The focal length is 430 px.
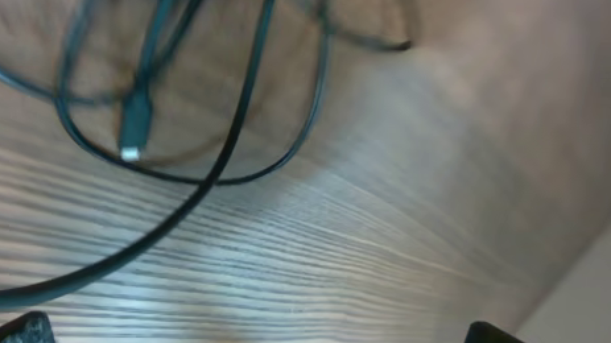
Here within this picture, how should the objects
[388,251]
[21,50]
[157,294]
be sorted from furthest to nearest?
[388,251], [157,294], [21,50]

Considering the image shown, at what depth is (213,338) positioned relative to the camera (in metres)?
0.28

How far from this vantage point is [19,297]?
0.601ft

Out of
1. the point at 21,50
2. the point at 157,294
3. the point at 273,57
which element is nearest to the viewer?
the point at 21,50

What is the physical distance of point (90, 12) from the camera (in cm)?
14.6

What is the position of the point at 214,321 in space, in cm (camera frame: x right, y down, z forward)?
(-6.0, 9.9, 27.4)

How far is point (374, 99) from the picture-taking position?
255 millimetres

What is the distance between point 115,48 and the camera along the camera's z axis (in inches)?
6.19

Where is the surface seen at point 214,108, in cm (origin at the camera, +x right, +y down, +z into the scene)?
(-4.2, -2.9, 19.5)

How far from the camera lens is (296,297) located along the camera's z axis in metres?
0.32

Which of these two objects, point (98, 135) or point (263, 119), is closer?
point (98, 135)

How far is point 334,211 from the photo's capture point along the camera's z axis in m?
0.29

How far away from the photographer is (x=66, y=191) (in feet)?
0.57

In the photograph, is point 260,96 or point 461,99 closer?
point 260,96

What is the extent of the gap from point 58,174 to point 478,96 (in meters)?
0.27

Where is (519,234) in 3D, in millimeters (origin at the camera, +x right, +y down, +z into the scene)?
(240, 71, 504)

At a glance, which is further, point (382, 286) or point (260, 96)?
point (382, 286)

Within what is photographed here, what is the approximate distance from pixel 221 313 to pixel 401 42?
199mm

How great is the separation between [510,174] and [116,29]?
1.201 feet

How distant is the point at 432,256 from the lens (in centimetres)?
40.8

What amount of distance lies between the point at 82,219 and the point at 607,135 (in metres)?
0.53

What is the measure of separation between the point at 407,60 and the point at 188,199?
14.7 cm

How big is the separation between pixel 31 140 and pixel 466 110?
0.27 meters
